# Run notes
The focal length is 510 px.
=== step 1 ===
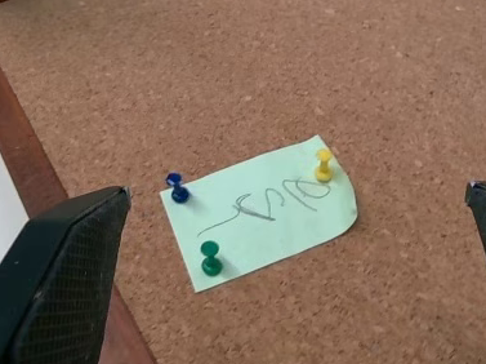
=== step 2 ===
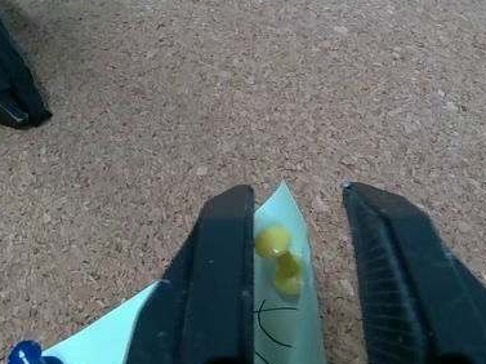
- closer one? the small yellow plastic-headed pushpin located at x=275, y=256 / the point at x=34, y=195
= small yellow plastic-headed pushpin located at x=275, y=256
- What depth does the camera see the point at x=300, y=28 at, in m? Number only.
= 0.195
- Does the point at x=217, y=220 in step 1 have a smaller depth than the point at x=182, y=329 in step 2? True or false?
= false
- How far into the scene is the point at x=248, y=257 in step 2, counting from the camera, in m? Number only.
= 0.076
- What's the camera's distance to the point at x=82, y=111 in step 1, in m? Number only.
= 0.252
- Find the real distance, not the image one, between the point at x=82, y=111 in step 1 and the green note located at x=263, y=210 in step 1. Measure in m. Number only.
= 0.110
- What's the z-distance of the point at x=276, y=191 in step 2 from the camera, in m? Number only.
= 0.144
